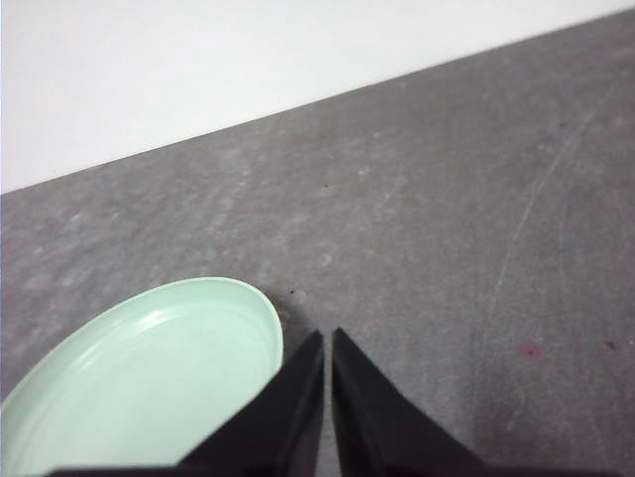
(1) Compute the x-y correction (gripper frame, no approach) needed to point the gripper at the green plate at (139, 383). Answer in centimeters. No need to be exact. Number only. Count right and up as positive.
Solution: (-13, -13)
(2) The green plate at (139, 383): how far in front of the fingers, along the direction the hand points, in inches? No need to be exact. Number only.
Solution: 6
